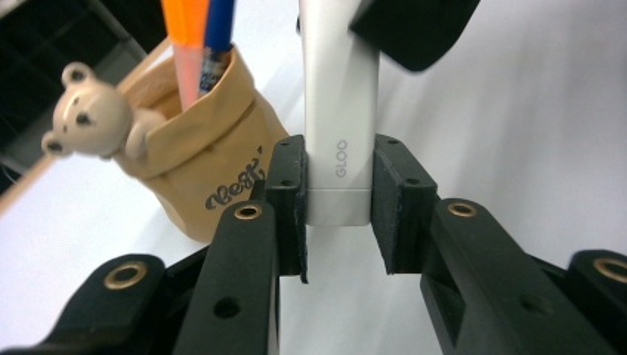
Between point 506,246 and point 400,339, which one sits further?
point 400,339

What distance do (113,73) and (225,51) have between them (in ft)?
5.886

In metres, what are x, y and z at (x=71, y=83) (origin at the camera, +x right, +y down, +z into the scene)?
(-0.088, -0.034, 0.117)

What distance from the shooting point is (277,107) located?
0.808 feet

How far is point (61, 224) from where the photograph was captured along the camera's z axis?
266mm

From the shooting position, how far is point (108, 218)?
24.5 cm

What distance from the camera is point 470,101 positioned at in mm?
177

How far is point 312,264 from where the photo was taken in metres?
0.155

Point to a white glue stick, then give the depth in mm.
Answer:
(336, 169), 95 mm

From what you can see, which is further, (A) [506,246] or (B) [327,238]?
(B) [327,238]

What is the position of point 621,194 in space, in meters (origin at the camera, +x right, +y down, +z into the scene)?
(0.118, 0.006, 0.122)

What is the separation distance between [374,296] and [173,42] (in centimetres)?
14.8

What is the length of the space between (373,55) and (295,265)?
0.058m

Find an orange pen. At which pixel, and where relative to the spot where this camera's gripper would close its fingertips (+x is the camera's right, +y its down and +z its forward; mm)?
[184, 36], offset (-68, -66, 33)

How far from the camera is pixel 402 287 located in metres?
0.133

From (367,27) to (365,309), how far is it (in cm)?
11.0

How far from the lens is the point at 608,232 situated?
0.116 meters

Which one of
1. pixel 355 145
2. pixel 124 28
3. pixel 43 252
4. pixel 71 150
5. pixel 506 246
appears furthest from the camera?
pixel 124 28

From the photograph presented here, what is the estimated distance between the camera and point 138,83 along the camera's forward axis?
0.559 feet
